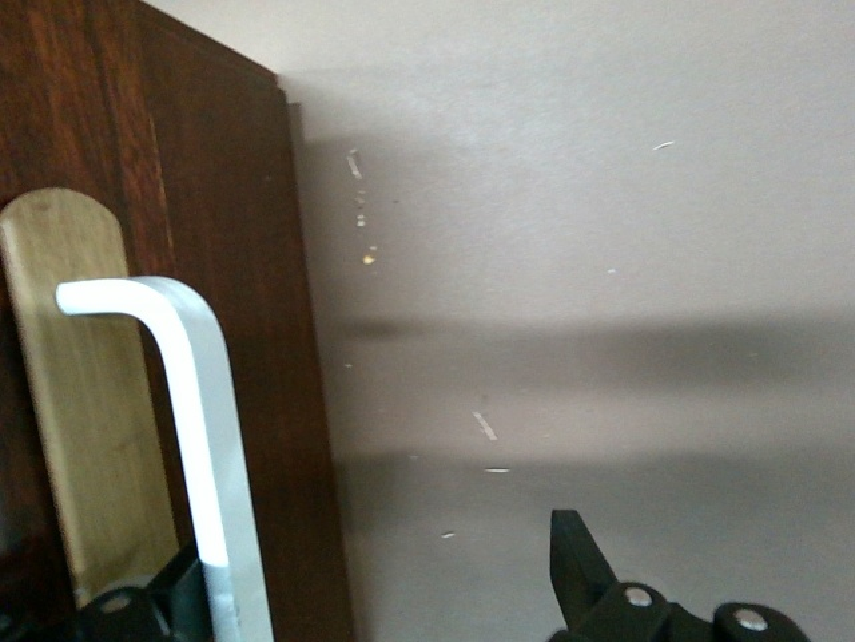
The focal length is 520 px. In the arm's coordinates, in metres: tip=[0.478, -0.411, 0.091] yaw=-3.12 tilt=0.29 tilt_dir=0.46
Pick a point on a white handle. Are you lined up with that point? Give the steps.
White handle: at (201, 440)
Where the gripper would land: (462, 410)
Gap right in the image ≈ -0.027 m
Gap up in the image ≈ 0.049 m (measured parallel to the ground, though from here the point appears below the landing spot)
Image right, in the arm's axes = (cos(yaw), sin(yaw)) = (cos(-3.12), sin(-3.12)) = (-1.000, -0.022)
Image up, in the arm's axes = (-sin(yaw), cos(yaw)) = (0.022, -1.000)
Move = gap right × image right + gap up × image up = -0.027 × (-1.000, -0.022) + 0.049 × (0.022, -1.000) = (0.028, -0.048) m
New position = tip + move = (0.478, -0.411) + (0.028, -0.048) = (0.506, -0.459) m
Distance to move = √(0.028² + (-0.048)²) = 0.056 m
Lined up (within 0.02 m)? 0.056 ≥ 0.02, so no
